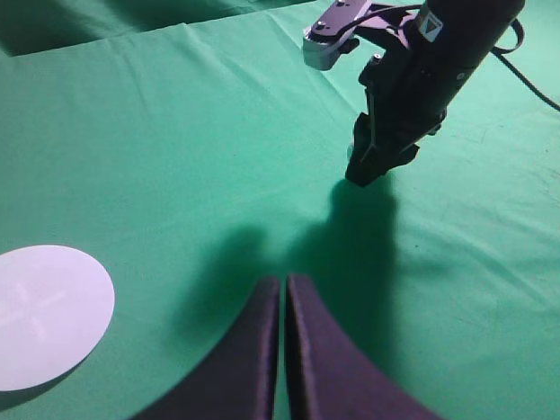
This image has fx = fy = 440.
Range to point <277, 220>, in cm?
Estimated at 40.5 cm.

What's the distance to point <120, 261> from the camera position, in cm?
37.5 cm or so.

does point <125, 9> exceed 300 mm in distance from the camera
Yes

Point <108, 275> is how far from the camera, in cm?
Around 36.4 cm.

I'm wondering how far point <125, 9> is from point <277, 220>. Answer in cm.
Somewhere around 44.3 cm.

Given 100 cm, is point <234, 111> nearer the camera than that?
Yes

